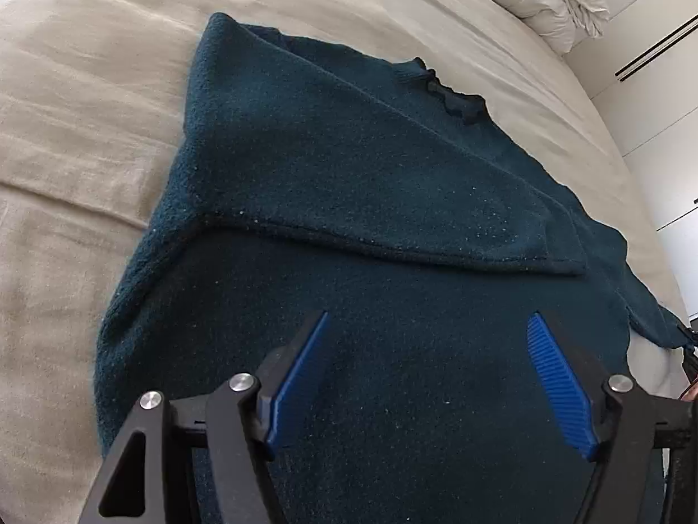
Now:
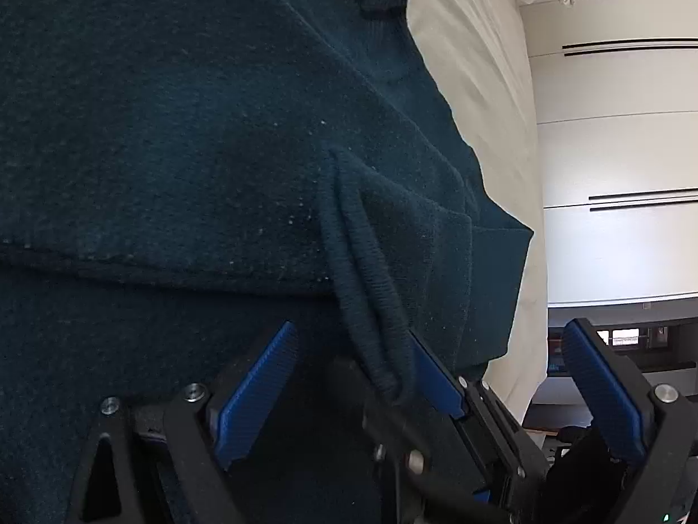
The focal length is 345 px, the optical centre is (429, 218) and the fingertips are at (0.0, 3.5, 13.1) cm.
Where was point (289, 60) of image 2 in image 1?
[445, 160]
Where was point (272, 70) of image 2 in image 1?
[441, 166]
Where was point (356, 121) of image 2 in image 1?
[489, 184]
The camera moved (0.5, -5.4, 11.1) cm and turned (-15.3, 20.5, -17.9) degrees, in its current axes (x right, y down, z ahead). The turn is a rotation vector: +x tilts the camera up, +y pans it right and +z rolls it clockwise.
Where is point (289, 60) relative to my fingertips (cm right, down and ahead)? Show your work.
In image 1: (445, 160)
Lens distortion: too large to triangulate
Estimated depth ≈ 11.9 cm
Right of the camera ≈ -5.6 cm
Down from the camera ≈ -6.3 cm
From the fingertips = (right, down, depth) - fingertips = (-5.6, -6.3, 11.9) - (0.0, 3.5, 13.1) = (-5.6, -9.8, -1.2) cm
Between the fingers? no
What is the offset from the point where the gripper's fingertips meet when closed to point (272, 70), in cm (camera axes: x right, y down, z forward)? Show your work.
In image 1: (441, 166)
Lens distortion: too large to triangulate
Estimated depth ≈ 11.2 cm
Right of the camera ≈ -5.9 cm
Down from the camera ≈ -5.6 cm
From the fingertips = (right, down, depth) - fingertips = (-5.9, -5.6, 11.2) - (0.0, 3.5, 13.1) = (-5.9, -9.1, -1.9) cm
Between the fingers? no
